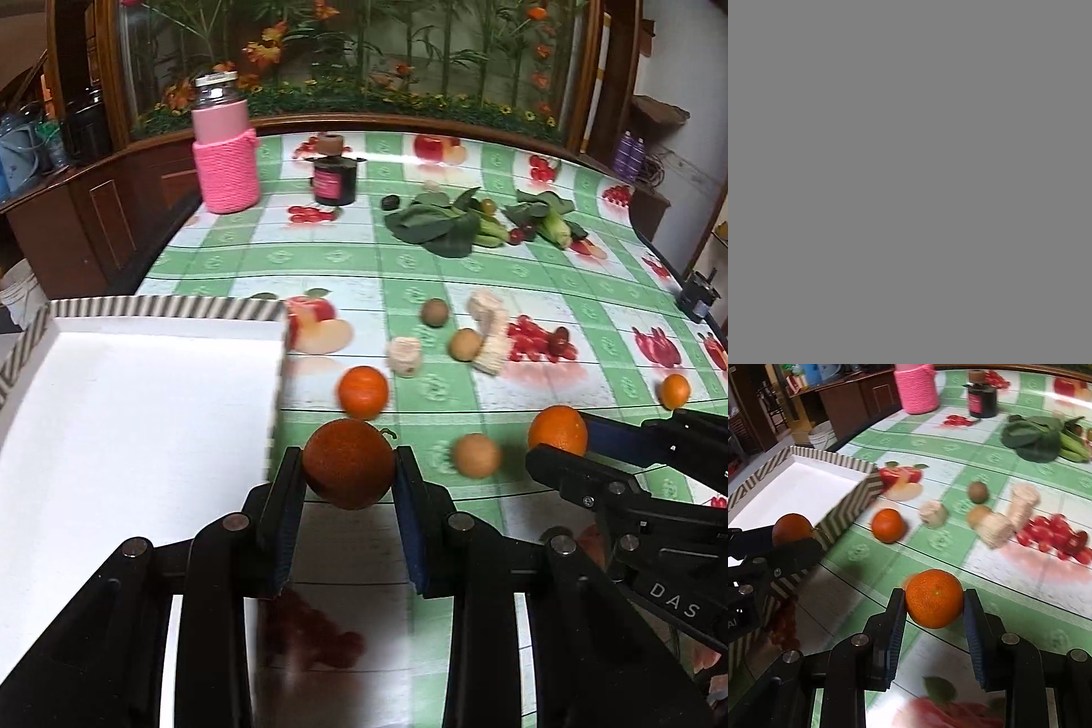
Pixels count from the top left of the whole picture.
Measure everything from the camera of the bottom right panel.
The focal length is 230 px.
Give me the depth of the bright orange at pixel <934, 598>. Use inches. 4.2 inches.
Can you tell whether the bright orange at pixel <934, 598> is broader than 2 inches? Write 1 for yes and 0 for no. 0
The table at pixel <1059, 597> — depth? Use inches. 6.4 inches.
